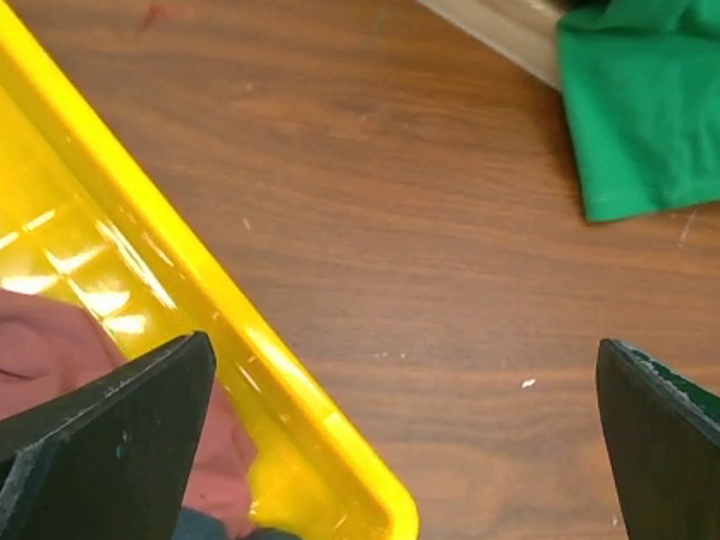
> Any idea how far the surface at (152, 253) is from the surface at (330, 119) (inches)?
around 5.0 inches
> Any idea how far the surface at (356, 167) is from the surface at (375, 351) (inches)?
around 4.0 inches
> Any idea how far the surface at (390, 167) is from the surface at (571, 23) (inches)?
around 5.1 inches
> Is the surface at (375, 351) less than 30 inches away from where the picture was taken?
yes
> Guess how far the surface at (356, 167) is from the lens. Use inches.
around 14.7 inches
